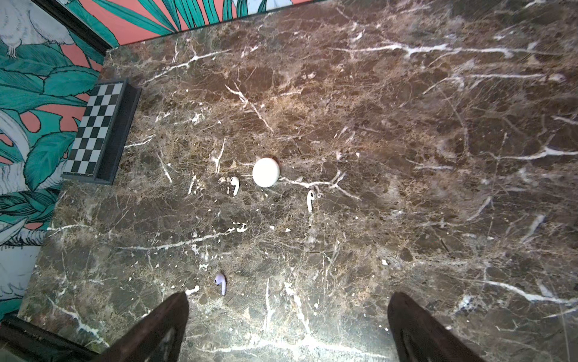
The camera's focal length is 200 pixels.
Judging from the image, how far is the point at x=143, y=65 from the point at x=298, y=114? I need it in mm. Format: JSON
=> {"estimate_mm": 489}
Tell me the distance from the camera to the point at x=103, y=266. I need it in mm. Format: JSON
=> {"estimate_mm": 437}
Roughly how far is the point at x=141, y=150 from the point at x=103, y=266 in the actual scene? I need it in mm. Format: JSON
=> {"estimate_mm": 252}
Does the gap between the lens and the point at x=380, y=171 exceed 460 mm? Format: JSON
=> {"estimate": false}
In this picture, how far from the camera is the point at x=141, y=150? I need it in mm. Format: JSON
=> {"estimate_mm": 486}
camera to the point at x=298, y=114 distance pls
I need it in mm. Format: JSON
=> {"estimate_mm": 383}
Roughly how far is the point at x=380, y=171 from the point at x=197, y=115 in the actual scene? I need it in mm. Format: JSON
=> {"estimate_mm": 396}
How far is the point at x=143, y=65 from where the picture was taken? I need it in mm. Format: JSON
=> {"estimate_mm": 558}
